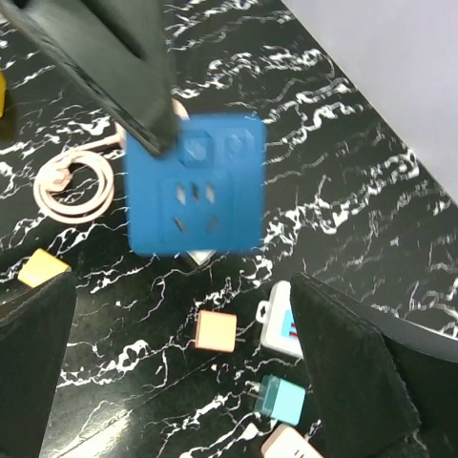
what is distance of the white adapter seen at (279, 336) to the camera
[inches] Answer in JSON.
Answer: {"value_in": 17.0}
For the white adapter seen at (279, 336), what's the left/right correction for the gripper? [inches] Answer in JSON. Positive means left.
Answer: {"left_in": -4.3}
